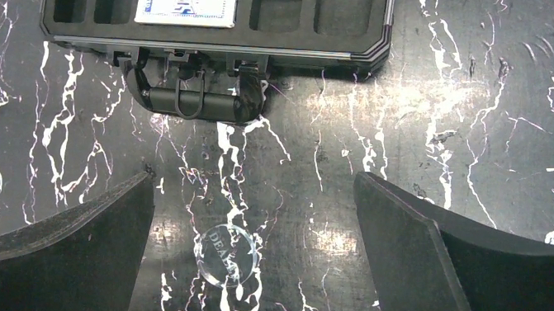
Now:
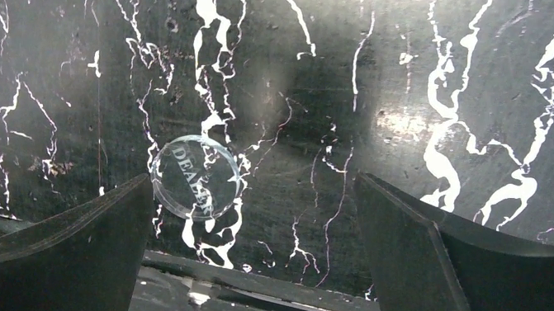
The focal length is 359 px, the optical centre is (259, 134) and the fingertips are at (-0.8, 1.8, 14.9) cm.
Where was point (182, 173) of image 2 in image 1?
[216, 251]
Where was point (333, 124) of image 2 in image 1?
[310, 202]
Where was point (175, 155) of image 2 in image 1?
[211, 239]
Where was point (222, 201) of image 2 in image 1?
[246, 271]
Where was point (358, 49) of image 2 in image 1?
[315, 152]
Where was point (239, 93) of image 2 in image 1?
[249, 191]
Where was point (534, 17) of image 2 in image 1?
[412, 116]
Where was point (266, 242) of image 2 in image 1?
[281, 302]
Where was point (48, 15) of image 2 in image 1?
[135, 160]
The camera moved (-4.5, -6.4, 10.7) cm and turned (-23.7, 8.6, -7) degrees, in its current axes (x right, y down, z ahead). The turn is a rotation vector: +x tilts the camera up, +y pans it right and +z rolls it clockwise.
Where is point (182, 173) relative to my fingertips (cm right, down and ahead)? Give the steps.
In image 1: (216, 251)
Lens distortion: small
With the camera's turn undone = (216, 251) rotated by (23.7, -8.6, 7) degrees = (157, 90)
Disparity in y = 90 − 173 = -83 px
Pixels from centre = 90 − 134 = -44 px
Depth = (focal length × move down − pixels from centre × move ahead) ÷ disparity = (359 × (-6.4) − (-44) × 10.7) ÷ (-83) = (-2297.6 − (-470.8)) ÷ (-83) = -1826.8 ÷ (-83) = 22.0 cm
Right of the camera = (x − centre x) × depth ÷ focal length = (182 − 259) × 22.0 ÷ 359 = -4.7 cm
Down from the camera = (y − centre y) × depth ÷ focal length = (173 − 134) × 22.0 ÷ 359 = 2.4 cm
Offset = (right, down, depth) − fingertips = (-4.7, 2.4, 22.0) − (-0.8, 1.8, 14.9) = (-3.9, 0.6, 7.1) cm
Is that point where the fingertips would close? no
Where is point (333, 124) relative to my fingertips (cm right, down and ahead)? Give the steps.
In image 1: (310, 202)
Lens distortion: small
With the camera's turn undone = (310, 202) rotated by (23.7, -8.6, 7) degrees = (256, 54)
Disparity in x = 256 − 333 = -77 px
Pixels from centre = 256 − 259 = -3 px
Depth = (focal length × move right − pixels from centre × move ahead) ÷ disparity = (359 × (-4.5) − (-3) × 10.7) ÷ (-77) = (-1615.5 − (-32.1)) ÷ (-77) = -1583.4 ÷ (-77) = 20.6 cm
Right of the camera = (x − centre x) × depth ÷ focal length = (333 − 259) × 20.6 ÷ 359 = 4.2 cm
Down from the camera = (y − centre y) × depth ÷ focal length = (124 − 134) × 20.6 ÷ 359 = -0.6 cm
Offset = (right, down, depth) − fingertips = (4.2, -0.6, 20.6) − (-0.8, 1.8, 14.9) = (5.0, -2.4, 5.7) cm
Is that point where the fingertips would close? no
